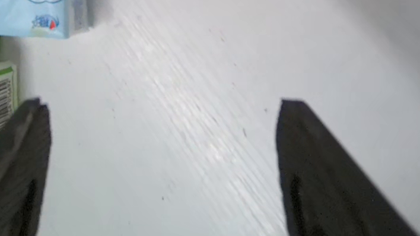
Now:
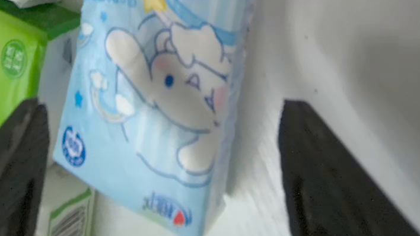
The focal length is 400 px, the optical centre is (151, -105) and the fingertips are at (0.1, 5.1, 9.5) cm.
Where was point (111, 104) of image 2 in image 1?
out of view
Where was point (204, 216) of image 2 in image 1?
[67, 18]
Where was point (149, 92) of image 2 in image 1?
out of view
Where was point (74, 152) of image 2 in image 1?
out of view
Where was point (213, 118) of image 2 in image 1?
out of view
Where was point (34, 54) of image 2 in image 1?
out of view
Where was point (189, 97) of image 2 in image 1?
out of view
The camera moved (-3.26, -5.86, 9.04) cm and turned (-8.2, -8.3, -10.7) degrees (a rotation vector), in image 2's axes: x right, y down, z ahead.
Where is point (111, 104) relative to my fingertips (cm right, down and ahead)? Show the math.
In image 1: out of view, so can't triangulate
Depth ≈ 11.5 cm
Right of the camera ≈ -1.2 cm
Down from the camera ≈ 5.6 cm
Offset = (right, down, depth) - fingertips = (-1.2, 5.6, 11.5) - (0.1, 5.1, 9.5) = (-1.3, 0.5, 2.0) cm
Would the fingertips close on that exact spot? no
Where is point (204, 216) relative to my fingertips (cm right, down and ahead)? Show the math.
In image 1: (67, 18)
Lens distortion: small
Corrected for the turn = (67, 18) rotated by (8.2, 8.3, 10.7) degrees = (113, -56)
Shift in y = -56 - 216 = -272 px
Pixels from centre = -56 - (-105) = 49 px
Depth = (focal length × move down - pixels from centre × move ahead) / shift = (400 × (-5.86) - 49 × 9.04) / (-272) = (-2344 - 442.96) / (-272) = -2786.96 / (-272) = 10.2 cm
Right of the camera ≈ 1.4 cm
Down from the camera ≈ 7.6 cm
Offset = (right, down, depth) - fingertips = (1.4, 7.6, 10.2) - (0.1, 5.1, 9.5) = (1.3, 2.5, 0.7) cm
Would the fingertips close on that exact spot? no
